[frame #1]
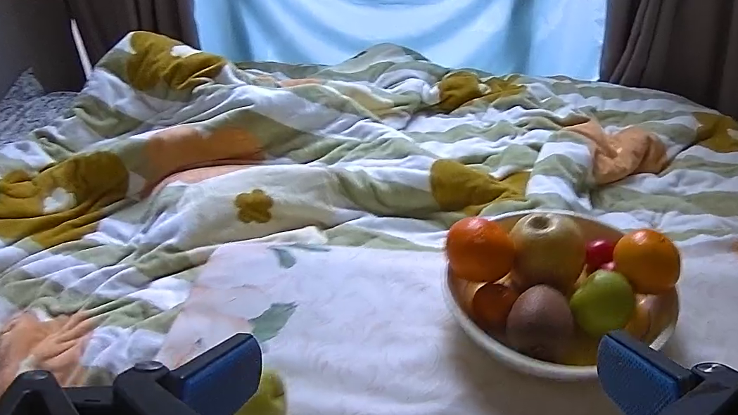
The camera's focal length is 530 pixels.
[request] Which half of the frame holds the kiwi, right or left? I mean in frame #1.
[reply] right
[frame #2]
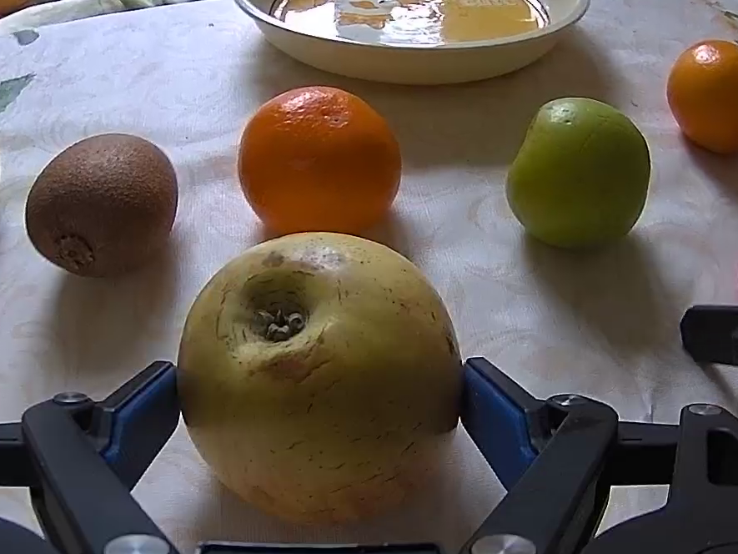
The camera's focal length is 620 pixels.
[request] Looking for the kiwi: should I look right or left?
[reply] left
